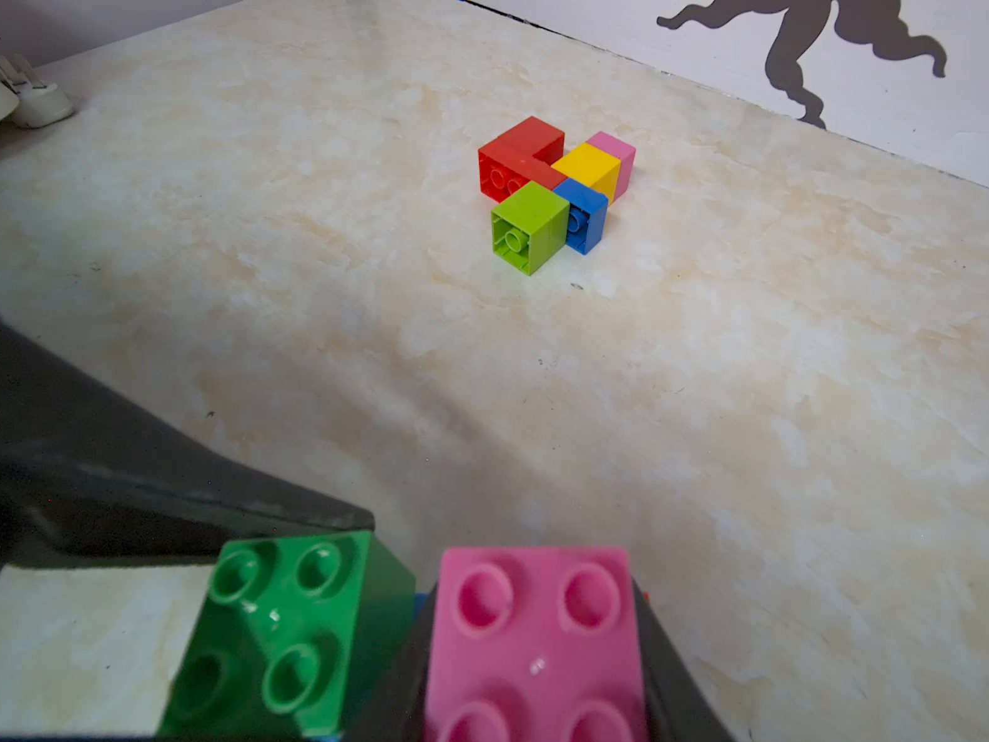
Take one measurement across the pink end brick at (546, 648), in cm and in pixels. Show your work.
Actual size: about 3.1 cm
Edge pixels: (431, 648), (638, 648)
Size in pixels = 638 - 431 = 207 px
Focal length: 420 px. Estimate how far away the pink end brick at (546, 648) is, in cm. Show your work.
Depth = focal length * actual size / size in pixels = 420 * 3.1 / 207 = 6.3 cm
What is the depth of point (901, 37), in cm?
35.4
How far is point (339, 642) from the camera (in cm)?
7.6
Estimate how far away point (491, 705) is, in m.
0.06
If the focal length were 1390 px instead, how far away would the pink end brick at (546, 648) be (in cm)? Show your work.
Depth = focal length * actual size / size in pixels = 1390 * 3.1 / 207 = 20.8 cm
